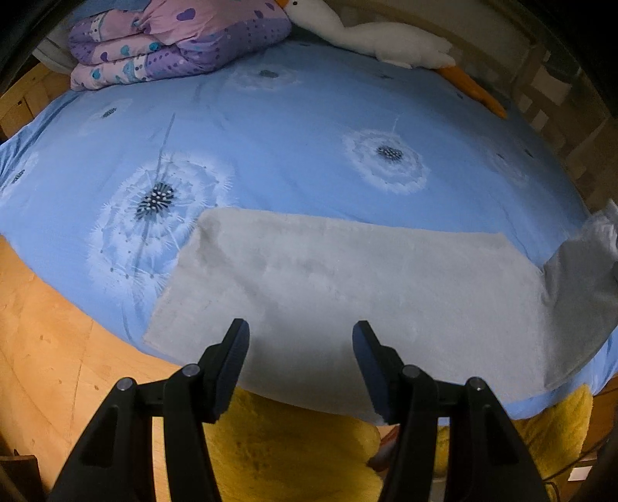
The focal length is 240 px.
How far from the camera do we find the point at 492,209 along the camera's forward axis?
27.3cm

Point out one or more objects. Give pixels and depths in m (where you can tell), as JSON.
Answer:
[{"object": "white goose plush", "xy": [379, 39]}, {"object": "folded purple quilt", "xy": [174, 43]}, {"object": "blue dandelion-print bedsheet", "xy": [290, 147], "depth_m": 0.270}]

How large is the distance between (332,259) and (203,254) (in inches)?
4.18

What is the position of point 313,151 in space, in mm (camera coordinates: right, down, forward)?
(17, -139, 270)

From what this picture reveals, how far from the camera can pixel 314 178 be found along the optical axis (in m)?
0.249

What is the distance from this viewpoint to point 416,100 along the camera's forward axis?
16.37 inches

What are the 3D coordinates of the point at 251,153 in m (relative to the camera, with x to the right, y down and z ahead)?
(-0.057, -0.132, 0.257)

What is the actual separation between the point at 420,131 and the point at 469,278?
0.941 feet

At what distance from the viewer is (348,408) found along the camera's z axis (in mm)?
145

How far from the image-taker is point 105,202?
20.8cm

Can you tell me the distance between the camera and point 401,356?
0.164 meters

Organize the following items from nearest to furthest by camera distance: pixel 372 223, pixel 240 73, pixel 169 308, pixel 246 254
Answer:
1. pixel 169 308
2. pixel 246 254
3. pixel 372 223
4. pixel 240 73

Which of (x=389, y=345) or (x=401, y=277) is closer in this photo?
(x=389, y=345)

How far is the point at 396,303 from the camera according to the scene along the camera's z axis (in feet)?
0.604

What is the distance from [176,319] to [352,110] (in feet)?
1.294

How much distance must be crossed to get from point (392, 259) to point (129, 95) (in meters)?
0.647

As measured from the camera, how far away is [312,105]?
1.066 feet
